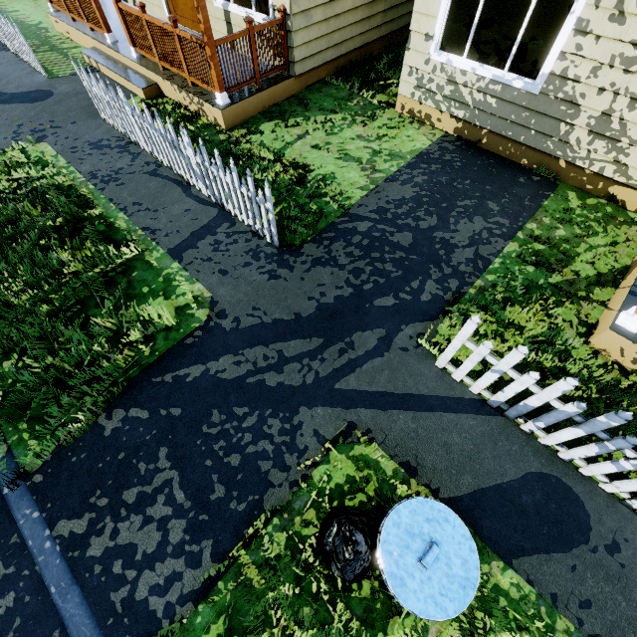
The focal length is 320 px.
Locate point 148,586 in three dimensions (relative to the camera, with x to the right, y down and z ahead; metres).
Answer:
(-1.53, 2.41, 2.87)

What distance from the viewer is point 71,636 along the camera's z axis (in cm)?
273

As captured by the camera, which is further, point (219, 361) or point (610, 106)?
point (610, 106)

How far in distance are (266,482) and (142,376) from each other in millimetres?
1956

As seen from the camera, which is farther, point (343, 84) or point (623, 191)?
point (343, 84)

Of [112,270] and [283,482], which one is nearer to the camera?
[283,482]

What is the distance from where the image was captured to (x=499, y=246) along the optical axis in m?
4.76

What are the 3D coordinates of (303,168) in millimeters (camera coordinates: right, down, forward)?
(-280, -2723, 5789)

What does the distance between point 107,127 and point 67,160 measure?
1229 mm

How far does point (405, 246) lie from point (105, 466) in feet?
15.4

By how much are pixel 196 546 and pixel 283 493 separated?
0.91m

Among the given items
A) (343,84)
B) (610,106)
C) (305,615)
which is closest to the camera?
(305,615)

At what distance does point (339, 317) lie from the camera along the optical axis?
423 cm

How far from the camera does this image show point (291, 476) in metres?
3.26

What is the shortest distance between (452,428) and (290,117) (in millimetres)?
6648

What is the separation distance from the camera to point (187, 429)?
352cm

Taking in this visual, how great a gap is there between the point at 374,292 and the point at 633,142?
4.33 metres

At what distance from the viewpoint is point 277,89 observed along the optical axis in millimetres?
6801

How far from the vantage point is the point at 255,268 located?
468 cm

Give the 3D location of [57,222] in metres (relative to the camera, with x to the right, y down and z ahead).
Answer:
(-4.20, -1.54, 5.12)

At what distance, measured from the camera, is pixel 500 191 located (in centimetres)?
539

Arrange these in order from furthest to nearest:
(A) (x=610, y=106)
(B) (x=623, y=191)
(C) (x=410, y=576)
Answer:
(B) (x=623, y=191) > (A) (x=610, y=106) > (C) (x=410, y=576)

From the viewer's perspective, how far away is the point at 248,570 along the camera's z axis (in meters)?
2.80
